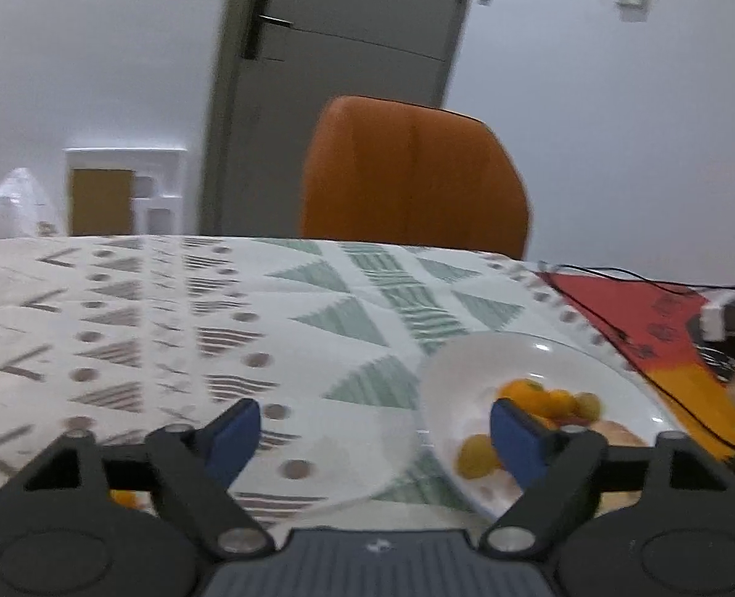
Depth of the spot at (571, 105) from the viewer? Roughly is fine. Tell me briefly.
Depth: 1087 mm.
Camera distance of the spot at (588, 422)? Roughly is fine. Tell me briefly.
It's about 305 mm away.
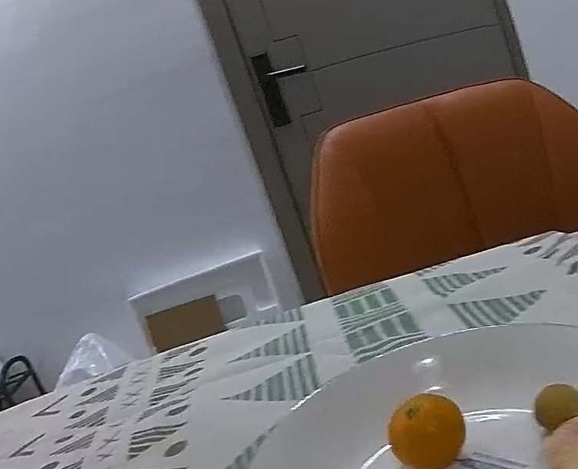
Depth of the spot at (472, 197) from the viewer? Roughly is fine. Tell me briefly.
Depth: 807 mm.
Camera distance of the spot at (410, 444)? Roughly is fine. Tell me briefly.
It's about 253 mm away.
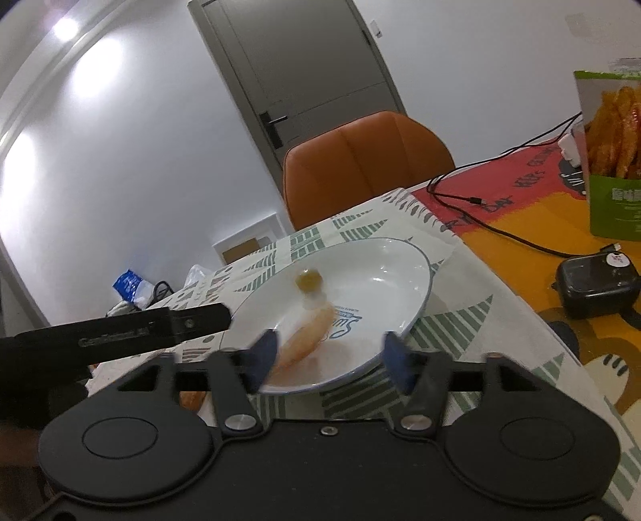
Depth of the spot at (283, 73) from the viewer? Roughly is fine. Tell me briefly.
Depth: 1441 mm.
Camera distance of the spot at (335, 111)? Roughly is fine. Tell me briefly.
It's about 1562 mm away.
